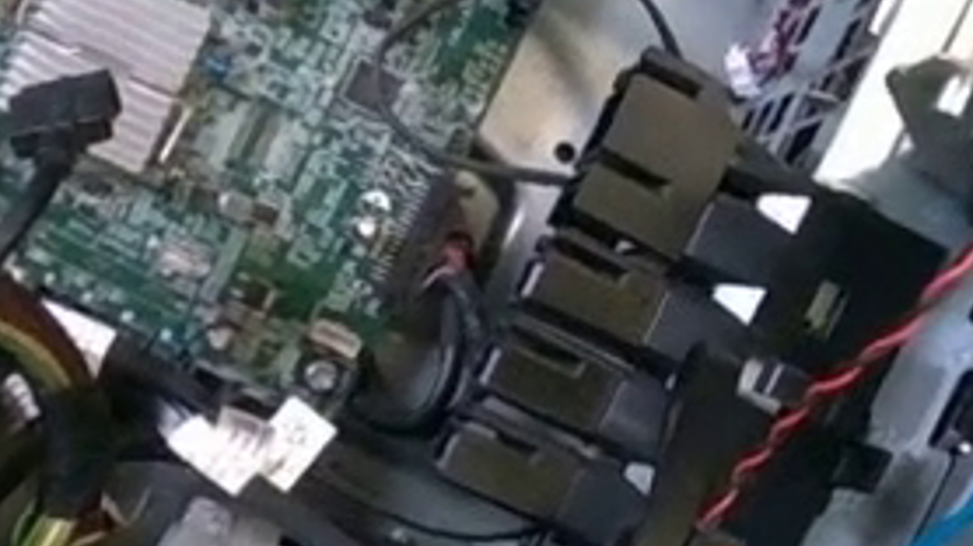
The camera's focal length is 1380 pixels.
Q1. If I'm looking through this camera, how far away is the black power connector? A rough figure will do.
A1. 0.30 m

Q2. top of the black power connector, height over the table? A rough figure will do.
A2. 0.08 m

